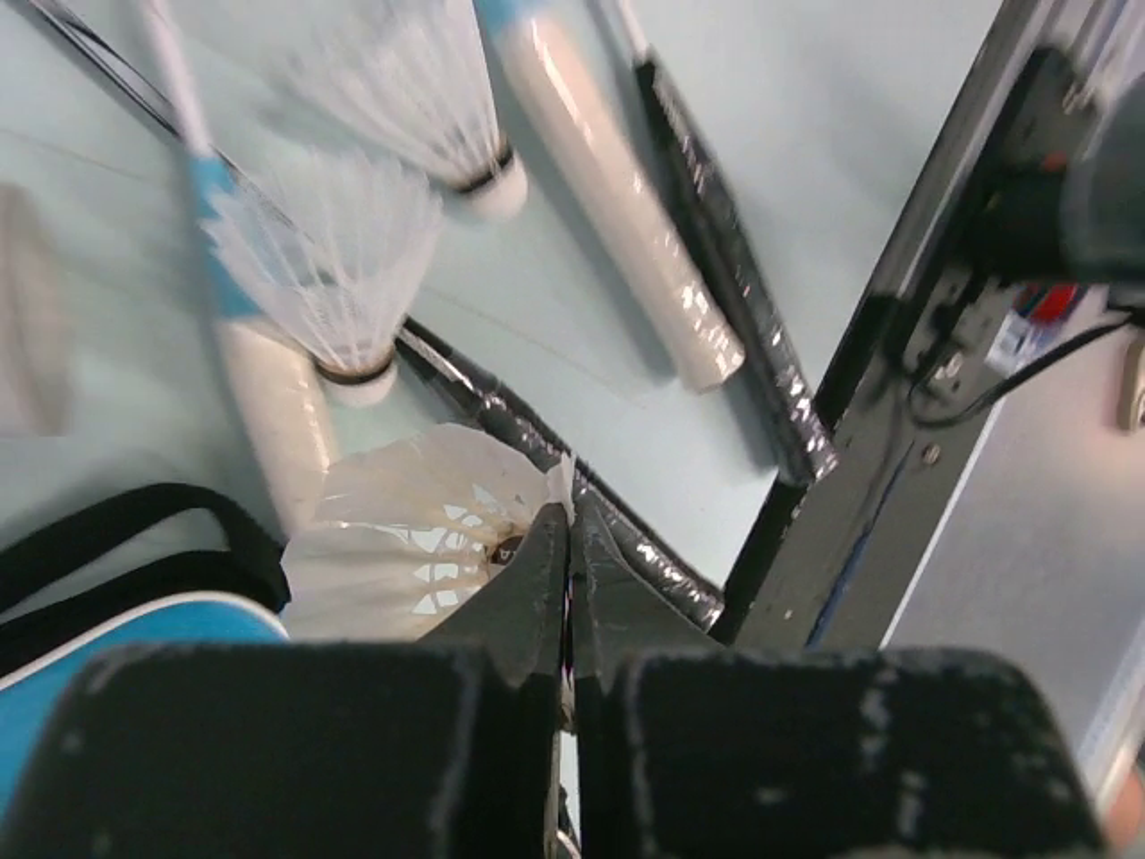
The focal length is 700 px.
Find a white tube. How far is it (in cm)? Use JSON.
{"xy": [559, 93], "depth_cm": 24.2}
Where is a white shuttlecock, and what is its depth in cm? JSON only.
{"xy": [328, 240], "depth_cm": 20.9}
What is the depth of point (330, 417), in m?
0.242
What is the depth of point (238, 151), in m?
0.221
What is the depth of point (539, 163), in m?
0.270
